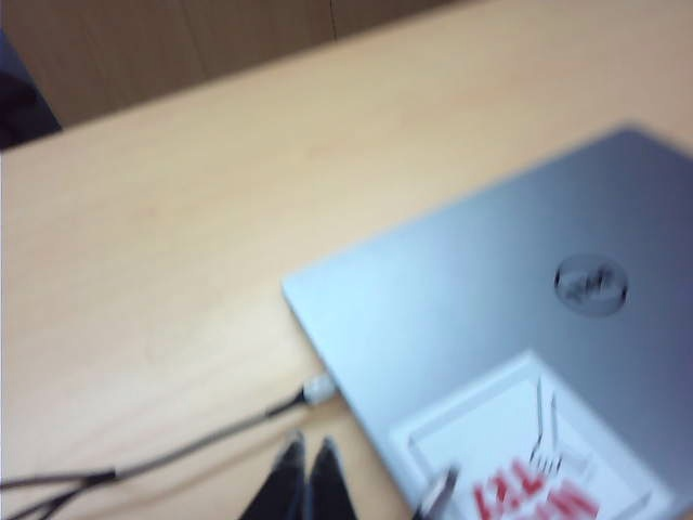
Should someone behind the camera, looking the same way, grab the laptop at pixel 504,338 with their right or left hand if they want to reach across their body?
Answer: left
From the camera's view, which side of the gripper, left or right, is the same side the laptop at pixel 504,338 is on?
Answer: right
